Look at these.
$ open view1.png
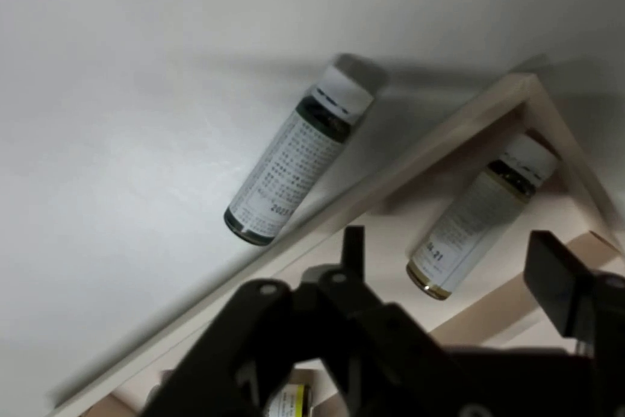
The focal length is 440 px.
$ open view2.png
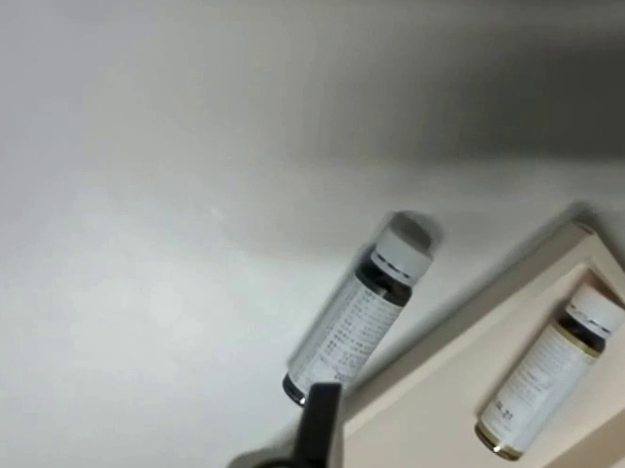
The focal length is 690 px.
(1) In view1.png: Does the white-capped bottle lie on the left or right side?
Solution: Right
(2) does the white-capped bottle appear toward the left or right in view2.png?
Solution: Right
